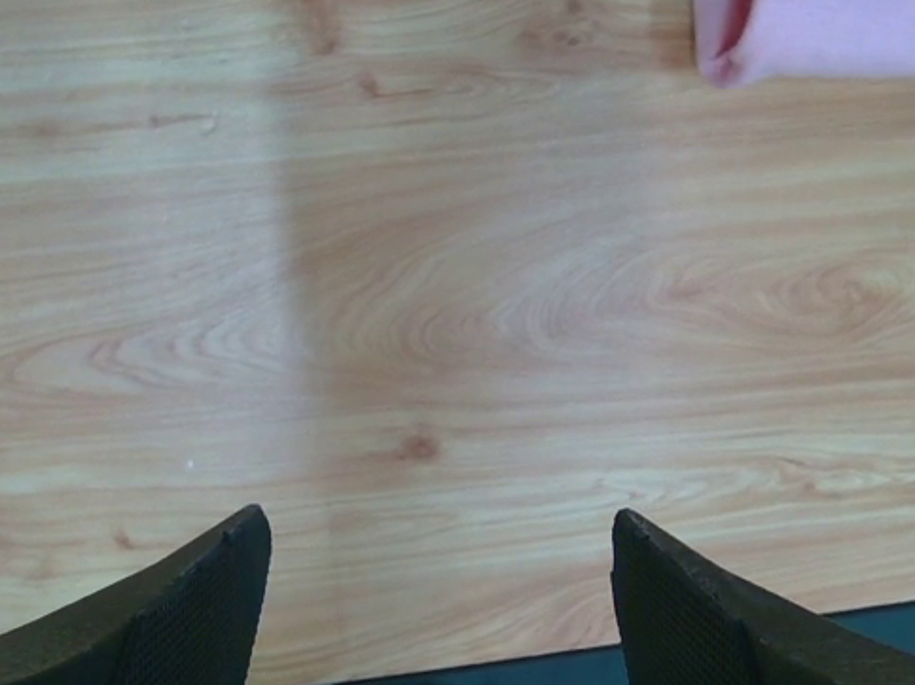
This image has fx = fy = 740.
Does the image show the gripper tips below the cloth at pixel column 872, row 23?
Yes
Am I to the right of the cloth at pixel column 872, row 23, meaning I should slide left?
No
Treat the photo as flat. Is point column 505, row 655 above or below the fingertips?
Below
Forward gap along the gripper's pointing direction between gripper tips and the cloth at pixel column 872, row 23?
Around 18.4cm
